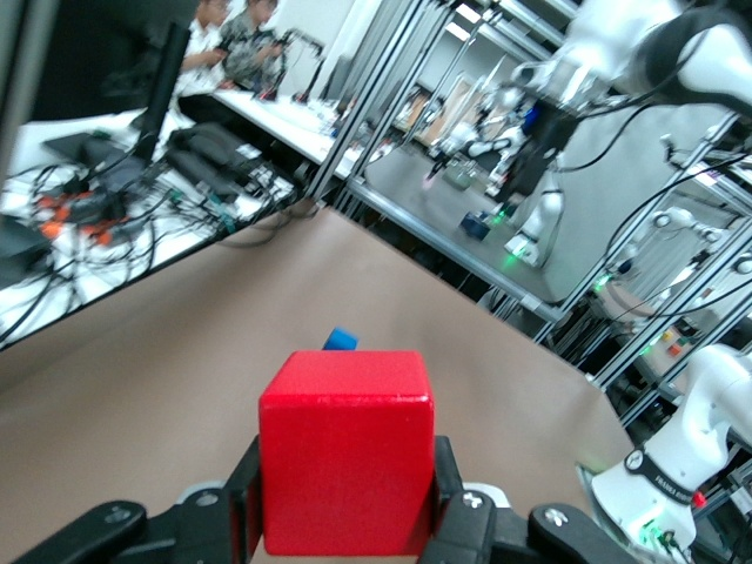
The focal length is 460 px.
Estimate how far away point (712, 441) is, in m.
0.84
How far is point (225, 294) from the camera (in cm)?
82.3
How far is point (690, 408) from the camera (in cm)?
86.6
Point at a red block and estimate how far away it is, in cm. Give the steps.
Position in the image: (346, 417)
Edge pixels: (261, 454), (432, 454)
Apparent size = 432 - 261 = 171 px
True size ~ 4.8 cm
Depth = focal length * true size / apparent size = 460 * 4.8 / 171 = 12.9 cm
